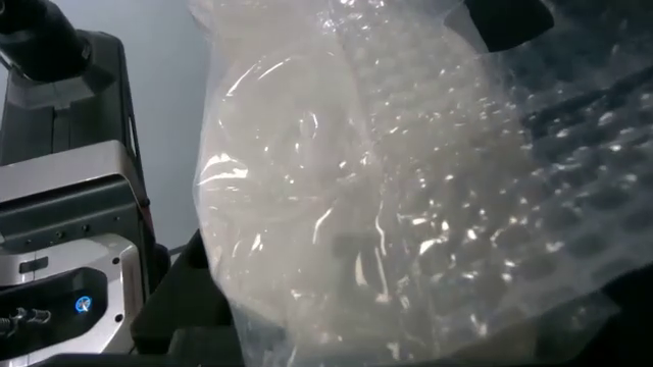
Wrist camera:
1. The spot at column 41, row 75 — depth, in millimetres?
Close to 401 mm.
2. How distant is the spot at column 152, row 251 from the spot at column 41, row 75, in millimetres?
Somewhere around 257 mm.
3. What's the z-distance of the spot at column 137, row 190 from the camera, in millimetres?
It's roughly 391 mm from the lens.
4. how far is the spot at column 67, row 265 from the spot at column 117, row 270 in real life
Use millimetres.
They're about 51 mm apart.
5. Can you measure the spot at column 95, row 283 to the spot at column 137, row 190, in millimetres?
About 111 mm apart.
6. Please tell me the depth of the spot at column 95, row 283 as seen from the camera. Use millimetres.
I'd estimate 334 mm.
